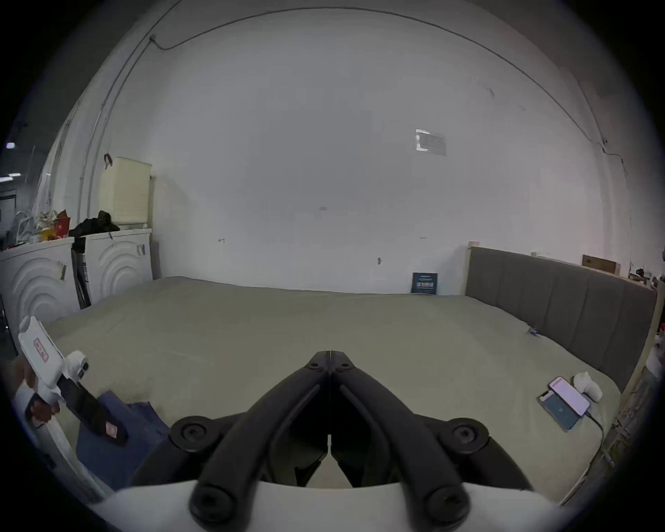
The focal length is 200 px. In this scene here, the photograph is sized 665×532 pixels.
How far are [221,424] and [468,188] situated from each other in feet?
4.89

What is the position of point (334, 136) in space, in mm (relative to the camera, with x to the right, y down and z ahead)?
(7, -767, 1002)

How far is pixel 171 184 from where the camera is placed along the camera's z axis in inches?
40.64

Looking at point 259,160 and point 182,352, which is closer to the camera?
point 182,352

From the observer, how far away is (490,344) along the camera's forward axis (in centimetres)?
48.0

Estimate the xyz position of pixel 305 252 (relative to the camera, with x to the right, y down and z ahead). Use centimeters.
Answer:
(-15.7, -8.1, 111.3)

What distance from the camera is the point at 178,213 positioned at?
107.2 cm

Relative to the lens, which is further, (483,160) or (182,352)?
(483,160)

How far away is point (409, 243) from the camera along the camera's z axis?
1.11 m

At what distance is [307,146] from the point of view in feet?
3.32

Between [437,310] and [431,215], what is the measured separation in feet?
1.92

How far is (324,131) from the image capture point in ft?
3.27

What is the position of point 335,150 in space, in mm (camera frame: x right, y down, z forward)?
(15, -672, 1019)

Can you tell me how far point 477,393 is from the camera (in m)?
0.31

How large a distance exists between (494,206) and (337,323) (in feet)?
4.45

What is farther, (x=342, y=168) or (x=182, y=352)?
(x=342, y=168)

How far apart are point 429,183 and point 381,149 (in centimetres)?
35.4

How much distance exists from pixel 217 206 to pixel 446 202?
1.44 meters

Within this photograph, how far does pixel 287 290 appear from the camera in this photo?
1.08 m

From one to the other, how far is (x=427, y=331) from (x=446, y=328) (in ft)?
0.31

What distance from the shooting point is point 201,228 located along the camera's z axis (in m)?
1.09
